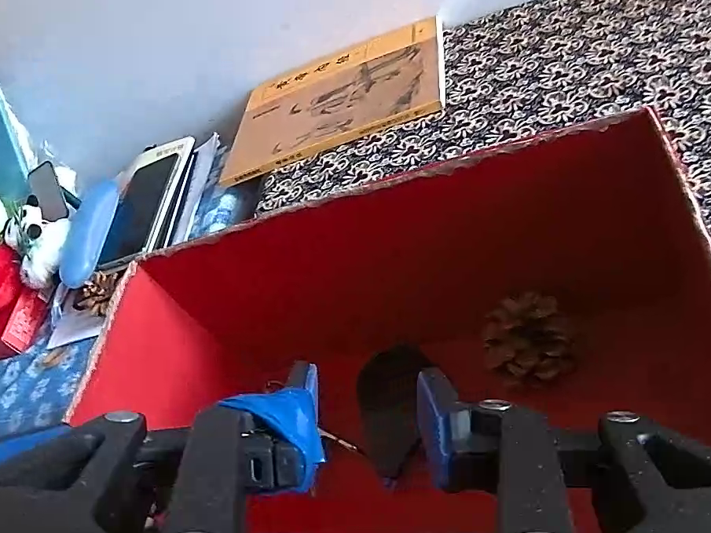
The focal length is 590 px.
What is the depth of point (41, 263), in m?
0.610
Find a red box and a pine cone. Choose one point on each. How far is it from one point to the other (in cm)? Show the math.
Red box: pixel (11, 333), depth ≈ 61.9 cm
Pine cone: pixel (526, 330), depth ≈ 27.9 cm
Difference across the image ≈ 52.5 cm
Depth difference = 61.9 − 27.9 = 34.0 cm
Straight-line distance = √(difference across the image² + depth difference²) = √(52.5² + 34.0²) = 62.5 cm
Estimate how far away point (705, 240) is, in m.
0.161
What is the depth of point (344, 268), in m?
0.303
